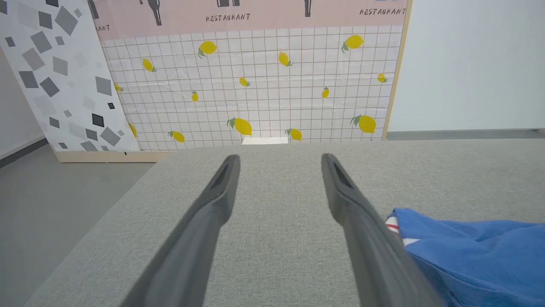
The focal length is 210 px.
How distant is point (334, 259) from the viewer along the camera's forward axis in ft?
0.723

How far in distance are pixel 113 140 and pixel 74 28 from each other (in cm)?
48.9

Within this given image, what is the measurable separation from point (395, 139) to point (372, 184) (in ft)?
2.998

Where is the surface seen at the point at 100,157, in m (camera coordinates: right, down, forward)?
(-0.883, 0.059, 1.068)

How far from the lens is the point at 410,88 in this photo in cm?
96.4

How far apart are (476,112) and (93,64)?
1.774 metres

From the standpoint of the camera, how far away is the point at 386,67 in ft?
2.594

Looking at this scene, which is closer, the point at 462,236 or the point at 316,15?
the point at 462,236

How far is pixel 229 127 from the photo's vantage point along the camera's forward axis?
0.949 metres

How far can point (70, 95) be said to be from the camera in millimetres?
907

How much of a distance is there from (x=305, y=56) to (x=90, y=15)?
81.7 cm

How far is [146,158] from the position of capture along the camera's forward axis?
1056mm

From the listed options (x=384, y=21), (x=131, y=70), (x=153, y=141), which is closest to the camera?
(x=384, y=21)

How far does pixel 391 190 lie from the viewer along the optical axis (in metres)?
0.303

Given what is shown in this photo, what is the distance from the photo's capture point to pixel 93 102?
3.012 ft

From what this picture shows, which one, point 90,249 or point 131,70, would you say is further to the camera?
point 131,70

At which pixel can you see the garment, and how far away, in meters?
(477, 251), 0.187 meters

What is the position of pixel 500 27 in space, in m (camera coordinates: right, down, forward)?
(0.982, -0.502, 0.825)
